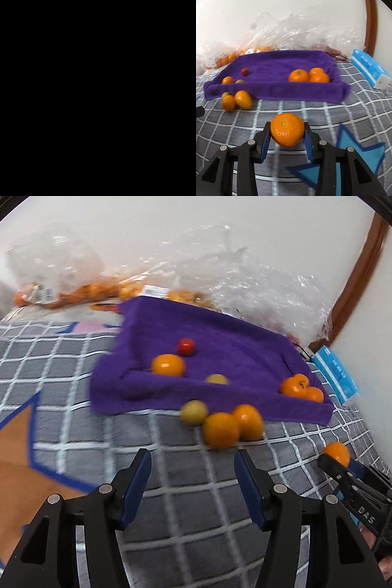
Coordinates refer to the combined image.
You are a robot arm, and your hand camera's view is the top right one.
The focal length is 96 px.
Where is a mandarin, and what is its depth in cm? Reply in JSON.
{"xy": [287, 129], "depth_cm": 9.5}
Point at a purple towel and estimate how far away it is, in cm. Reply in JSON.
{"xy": [276, 69], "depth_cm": 27.3}
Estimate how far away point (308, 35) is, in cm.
27.8
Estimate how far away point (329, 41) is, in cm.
34.8
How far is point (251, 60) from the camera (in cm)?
32.2
